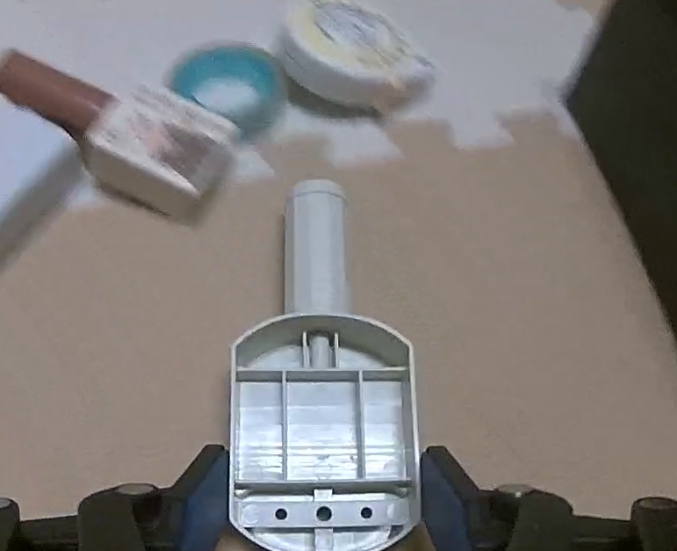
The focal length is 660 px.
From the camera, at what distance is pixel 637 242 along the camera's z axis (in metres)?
0.225

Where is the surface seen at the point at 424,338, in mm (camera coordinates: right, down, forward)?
(27, 19, 201)

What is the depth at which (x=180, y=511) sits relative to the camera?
0.343 ft

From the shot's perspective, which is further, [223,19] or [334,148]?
[223,19]

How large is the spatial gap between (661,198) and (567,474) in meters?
0.099

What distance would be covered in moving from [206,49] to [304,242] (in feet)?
0.320

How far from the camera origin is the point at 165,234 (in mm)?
210

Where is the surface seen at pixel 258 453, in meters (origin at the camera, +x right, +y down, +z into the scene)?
(-0.019, 0.042, 0.152)

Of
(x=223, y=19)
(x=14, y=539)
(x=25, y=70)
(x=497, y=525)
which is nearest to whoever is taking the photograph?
(x=14, y=539)

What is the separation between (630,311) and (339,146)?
119 mm

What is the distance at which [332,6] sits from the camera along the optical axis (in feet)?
0.778

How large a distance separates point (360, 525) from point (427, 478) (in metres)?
0.021

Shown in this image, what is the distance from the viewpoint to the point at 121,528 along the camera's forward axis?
3.42 inches

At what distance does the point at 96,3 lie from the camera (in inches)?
10.33

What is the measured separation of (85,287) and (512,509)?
0.491 ft

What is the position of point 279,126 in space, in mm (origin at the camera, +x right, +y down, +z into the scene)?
(-21, -55, 236)

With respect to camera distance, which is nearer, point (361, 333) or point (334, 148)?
point (361, 333)

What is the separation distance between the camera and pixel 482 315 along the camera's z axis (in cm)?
20.7

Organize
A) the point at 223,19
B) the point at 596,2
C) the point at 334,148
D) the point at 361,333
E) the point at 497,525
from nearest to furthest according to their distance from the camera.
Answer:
the point at 497,525 < the point at 361,333 < the point at 334,148 < the point at 223,19 < the point at 596,2

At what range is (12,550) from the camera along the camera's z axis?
0.264ft

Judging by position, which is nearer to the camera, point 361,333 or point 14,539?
point 14,539

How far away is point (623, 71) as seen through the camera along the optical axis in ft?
0.699

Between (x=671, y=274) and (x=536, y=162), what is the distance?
0.220ft
